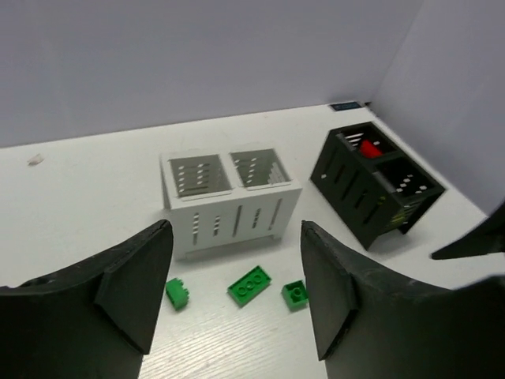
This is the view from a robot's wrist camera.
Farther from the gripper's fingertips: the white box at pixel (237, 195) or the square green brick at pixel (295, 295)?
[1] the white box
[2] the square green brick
[2] the square green brick
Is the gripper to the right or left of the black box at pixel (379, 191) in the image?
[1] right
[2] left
[2] left
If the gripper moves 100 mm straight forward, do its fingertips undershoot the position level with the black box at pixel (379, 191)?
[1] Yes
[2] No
[1] Yes
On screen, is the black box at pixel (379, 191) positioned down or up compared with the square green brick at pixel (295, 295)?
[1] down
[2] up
[2] up
